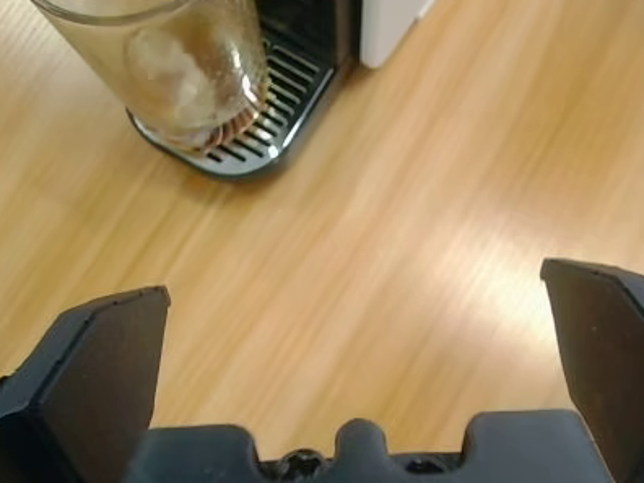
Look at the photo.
Ranking the spot at [13, 77] and the spot at [500, 345] by distance from the camera, which comes out farther?
the spot at [13, 77]

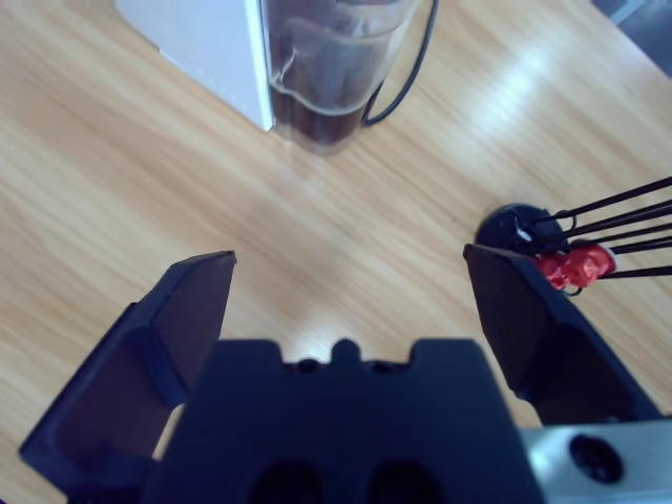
Ranking the spot at [129, 228] and the spot at [645, 80] by distance from the camera, which comes out farther?
the spot at [645, 80]

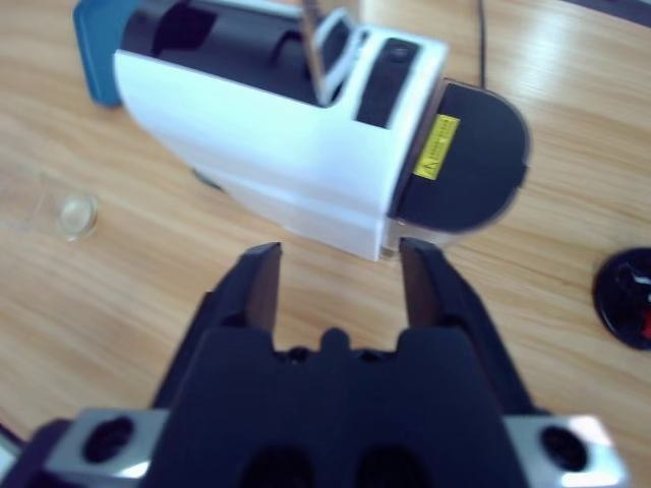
Ranking the spot at [73, 183] and the spot at [364, 48] by distance from the camera, which comes out farther?
the spot at [73, 183]

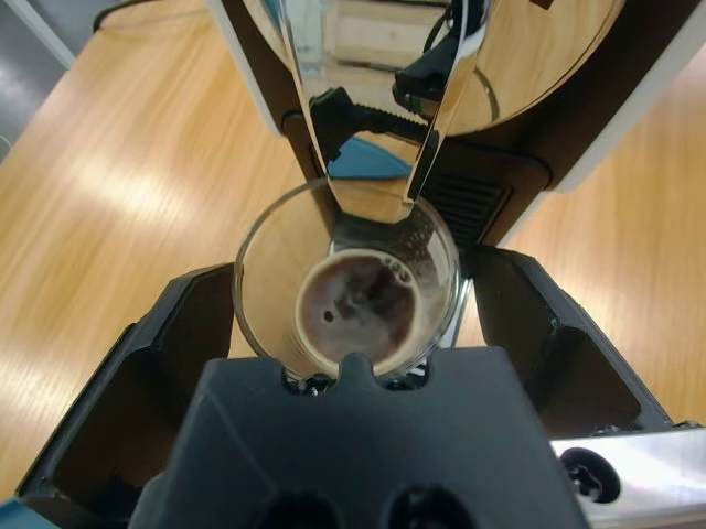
Ranking the spot at [74, 111] and the spot at [9, 472] by distance from the camera, which comes out farther?
the spot at [74, 111]

